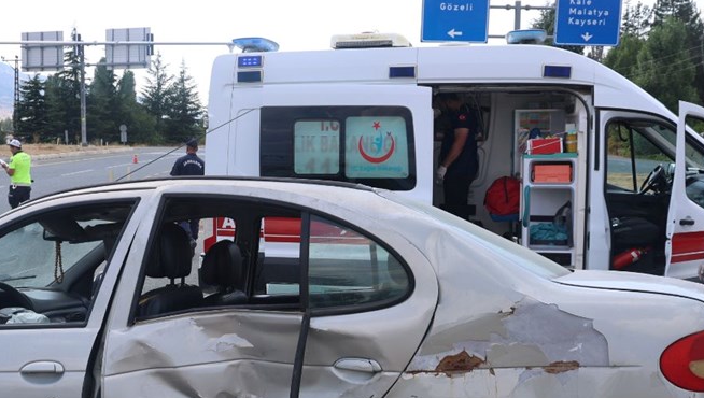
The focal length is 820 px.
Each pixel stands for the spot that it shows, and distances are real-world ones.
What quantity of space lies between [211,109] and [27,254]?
76.0 inches

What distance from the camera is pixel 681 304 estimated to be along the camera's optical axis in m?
3.06

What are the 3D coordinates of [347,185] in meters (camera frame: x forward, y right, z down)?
(3.48, -0.02, -0.06)

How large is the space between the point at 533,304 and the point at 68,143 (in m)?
76.8

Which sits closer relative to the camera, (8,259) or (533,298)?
(533,298)

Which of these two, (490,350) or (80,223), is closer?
(490,350)

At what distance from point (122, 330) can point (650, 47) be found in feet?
198

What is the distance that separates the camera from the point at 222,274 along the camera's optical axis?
3.56 metres

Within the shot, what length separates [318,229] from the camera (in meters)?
3.17

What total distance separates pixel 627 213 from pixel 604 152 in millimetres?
1356

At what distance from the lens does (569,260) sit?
727cm

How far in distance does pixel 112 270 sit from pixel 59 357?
0.39 metres

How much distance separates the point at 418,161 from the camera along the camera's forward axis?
6.82m

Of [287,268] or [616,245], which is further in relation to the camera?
[616,245]

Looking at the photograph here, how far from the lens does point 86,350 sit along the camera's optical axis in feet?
10.1

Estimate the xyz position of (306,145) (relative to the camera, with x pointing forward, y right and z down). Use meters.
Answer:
(6.83, -0.39, -0.45)

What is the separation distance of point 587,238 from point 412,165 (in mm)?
1620

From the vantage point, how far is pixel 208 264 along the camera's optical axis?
3.60m

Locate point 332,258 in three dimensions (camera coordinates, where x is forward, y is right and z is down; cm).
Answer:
(319, -8, 23)

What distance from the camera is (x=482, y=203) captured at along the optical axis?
8.74 metres

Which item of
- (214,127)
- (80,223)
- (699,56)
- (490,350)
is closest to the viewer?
(490,350)

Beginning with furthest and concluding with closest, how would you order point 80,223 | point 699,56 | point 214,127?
point 699,56
point 214,127
point 80,223

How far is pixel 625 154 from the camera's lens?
829 cm
